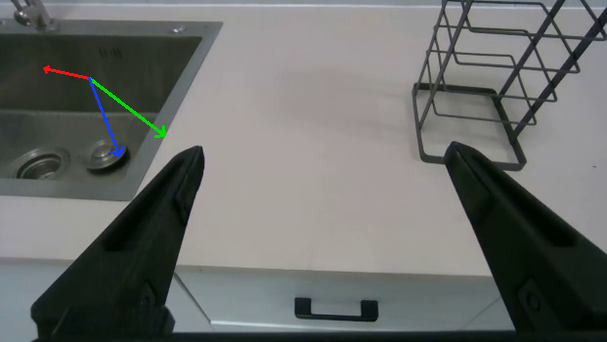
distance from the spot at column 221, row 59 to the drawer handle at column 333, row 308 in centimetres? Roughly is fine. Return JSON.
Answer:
{"estimate_cm": 41}
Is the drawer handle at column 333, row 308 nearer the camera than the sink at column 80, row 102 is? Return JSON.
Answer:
{"estimate": true}
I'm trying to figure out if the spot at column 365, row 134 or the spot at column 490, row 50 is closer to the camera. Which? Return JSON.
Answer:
{"estimate": "spot at column 365, row 134"}
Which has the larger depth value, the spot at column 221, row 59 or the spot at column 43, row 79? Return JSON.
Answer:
{"estimate": "spot at column 43, row 79"}
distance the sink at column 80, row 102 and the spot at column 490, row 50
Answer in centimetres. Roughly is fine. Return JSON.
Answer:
{"estimate_cm": 80}
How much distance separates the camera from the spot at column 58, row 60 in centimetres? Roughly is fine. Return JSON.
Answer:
{"estimate_cm": 62}
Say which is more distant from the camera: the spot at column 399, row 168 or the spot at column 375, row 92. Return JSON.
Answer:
{"estimate": "spot at column 375, row 92"}
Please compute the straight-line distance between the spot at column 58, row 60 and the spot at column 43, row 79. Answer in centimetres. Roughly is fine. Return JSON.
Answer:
{"estimate_cm": 7}
